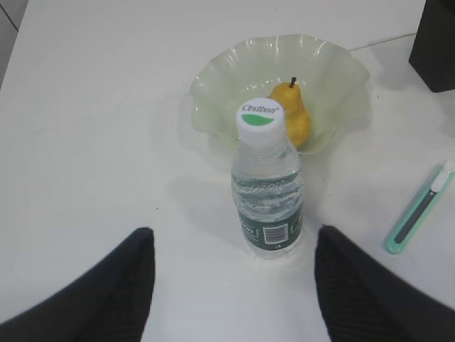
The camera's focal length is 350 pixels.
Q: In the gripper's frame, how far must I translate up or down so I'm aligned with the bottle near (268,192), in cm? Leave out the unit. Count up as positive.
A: -4.4
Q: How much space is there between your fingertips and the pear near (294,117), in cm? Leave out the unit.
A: 28.7
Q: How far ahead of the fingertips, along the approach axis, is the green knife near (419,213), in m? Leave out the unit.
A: 0.207
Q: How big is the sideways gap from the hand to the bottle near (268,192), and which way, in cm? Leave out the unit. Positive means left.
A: -2.7
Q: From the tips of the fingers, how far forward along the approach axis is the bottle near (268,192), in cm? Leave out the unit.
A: 13.3
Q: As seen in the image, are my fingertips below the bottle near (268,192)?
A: yes
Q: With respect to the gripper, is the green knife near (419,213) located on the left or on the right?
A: right
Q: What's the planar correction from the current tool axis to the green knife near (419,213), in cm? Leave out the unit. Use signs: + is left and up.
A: -18.6, -10.3
